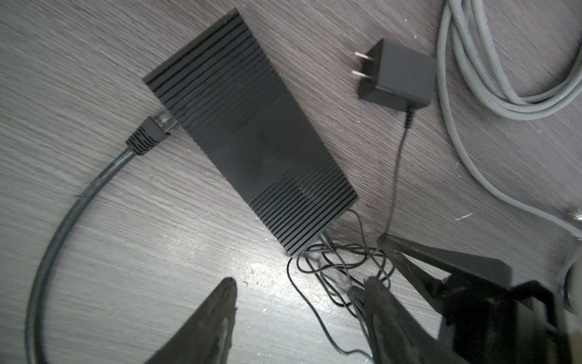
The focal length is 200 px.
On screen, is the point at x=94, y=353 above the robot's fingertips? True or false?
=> false
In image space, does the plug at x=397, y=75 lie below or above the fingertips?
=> above
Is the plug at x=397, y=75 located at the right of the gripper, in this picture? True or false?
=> true
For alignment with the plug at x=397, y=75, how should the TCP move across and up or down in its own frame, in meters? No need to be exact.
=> right by 0.07 and up by 0.08
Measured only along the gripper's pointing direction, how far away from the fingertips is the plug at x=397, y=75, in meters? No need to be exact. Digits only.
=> 0.10
